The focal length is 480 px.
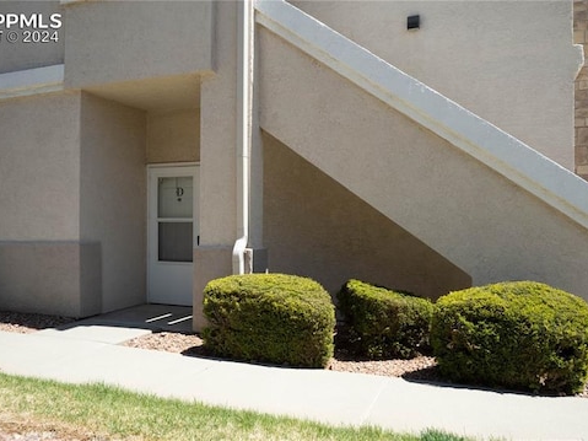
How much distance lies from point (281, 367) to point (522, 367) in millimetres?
2522

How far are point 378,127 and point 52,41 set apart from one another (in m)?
5.95

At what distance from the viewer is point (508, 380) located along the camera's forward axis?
4.65 m

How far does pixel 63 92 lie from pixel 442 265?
6865 mm

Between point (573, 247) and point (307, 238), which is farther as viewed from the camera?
point (307, 238)

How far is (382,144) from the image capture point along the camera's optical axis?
20.3 ft

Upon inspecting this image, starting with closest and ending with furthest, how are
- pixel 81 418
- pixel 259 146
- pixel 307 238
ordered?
pixel 81 418 → pixel 259 146 → pixel 307 238

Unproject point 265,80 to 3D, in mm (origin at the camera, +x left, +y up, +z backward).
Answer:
(405, 2019, -6881)

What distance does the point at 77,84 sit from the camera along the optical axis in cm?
768

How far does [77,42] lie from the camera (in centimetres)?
770

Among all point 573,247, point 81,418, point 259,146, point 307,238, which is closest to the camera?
point 81,418

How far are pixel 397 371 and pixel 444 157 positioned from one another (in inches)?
104

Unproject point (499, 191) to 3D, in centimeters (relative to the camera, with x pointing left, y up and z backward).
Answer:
(-246, 35, -567)

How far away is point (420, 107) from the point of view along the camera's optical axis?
5826mm

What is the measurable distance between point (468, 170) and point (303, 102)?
2.40 metres

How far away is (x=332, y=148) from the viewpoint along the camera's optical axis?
647 cm

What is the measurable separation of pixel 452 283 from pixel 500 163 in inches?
107

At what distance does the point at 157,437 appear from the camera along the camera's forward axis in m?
3.62

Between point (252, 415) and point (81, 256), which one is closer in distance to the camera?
point (252, 415)

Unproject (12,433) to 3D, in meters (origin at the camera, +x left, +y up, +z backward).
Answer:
(2.21, -1.67, -3.79)

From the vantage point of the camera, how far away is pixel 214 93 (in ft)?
22.7

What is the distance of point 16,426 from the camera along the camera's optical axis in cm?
388
